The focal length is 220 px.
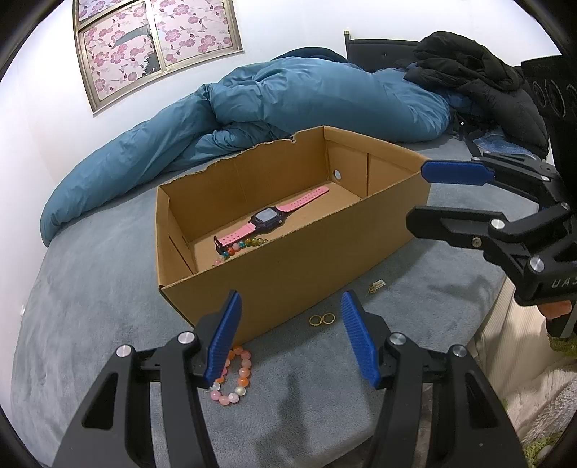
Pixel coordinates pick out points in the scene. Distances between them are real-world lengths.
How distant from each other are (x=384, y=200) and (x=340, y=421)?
0.196 meters

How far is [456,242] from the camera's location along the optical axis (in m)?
0.082

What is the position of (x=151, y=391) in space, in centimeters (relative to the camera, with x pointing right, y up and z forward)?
(-14.5, -15.7, 16.1)

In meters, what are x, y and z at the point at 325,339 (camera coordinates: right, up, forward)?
(0.035, -0.093, 0.197)

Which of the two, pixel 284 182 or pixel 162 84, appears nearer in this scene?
pixel 284 182

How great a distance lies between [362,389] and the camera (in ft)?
0.501

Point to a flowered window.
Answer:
(155, 40)

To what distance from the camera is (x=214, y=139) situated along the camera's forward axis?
2.043 feet

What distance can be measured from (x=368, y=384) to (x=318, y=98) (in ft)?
1.784

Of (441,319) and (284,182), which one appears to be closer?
(441,319)

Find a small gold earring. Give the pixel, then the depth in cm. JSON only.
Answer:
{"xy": [375, 287], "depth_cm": 22.9}

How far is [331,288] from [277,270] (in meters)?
0.084

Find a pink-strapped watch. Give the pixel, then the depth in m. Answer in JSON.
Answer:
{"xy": [269, 218], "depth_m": 0.331}

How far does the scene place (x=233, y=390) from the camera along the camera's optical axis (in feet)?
0.548

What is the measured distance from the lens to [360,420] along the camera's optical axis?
0.437ft

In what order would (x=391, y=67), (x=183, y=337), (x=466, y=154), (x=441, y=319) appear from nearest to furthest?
(x=183, y=337) → (x=441, y=319) → (x=466, y=154) → (x=391, y=67)

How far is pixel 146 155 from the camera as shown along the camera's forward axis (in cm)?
53.2

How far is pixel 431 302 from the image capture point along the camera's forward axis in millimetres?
198

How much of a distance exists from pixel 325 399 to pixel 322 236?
0.454ft

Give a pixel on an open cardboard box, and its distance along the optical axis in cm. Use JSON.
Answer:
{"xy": [289, 274], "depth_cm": 17.4}

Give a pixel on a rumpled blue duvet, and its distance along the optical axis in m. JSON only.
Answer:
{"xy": [252, 108], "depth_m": 0.498}

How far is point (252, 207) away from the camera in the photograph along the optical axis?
0.371m
